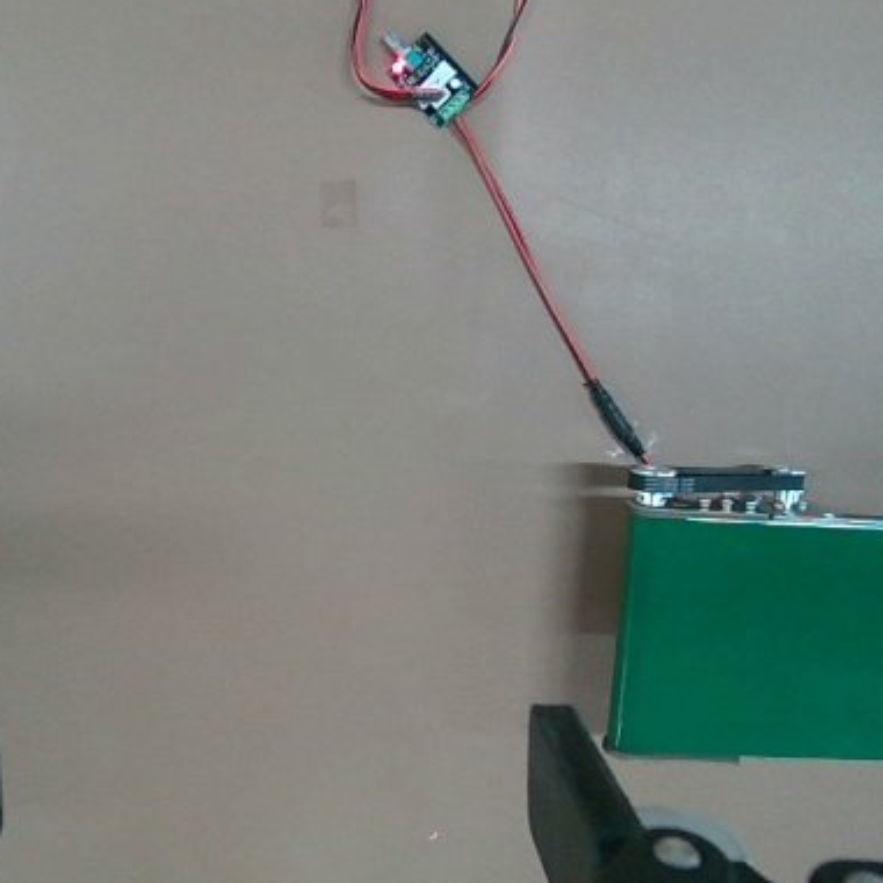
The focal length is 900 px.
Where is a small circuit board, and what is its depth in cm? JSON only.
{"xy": [419, 63], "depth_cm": 55.8}
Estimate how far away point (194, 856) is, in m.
0.622
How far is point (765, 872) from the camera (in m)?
0.638
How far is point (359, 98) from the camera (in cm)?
56.7
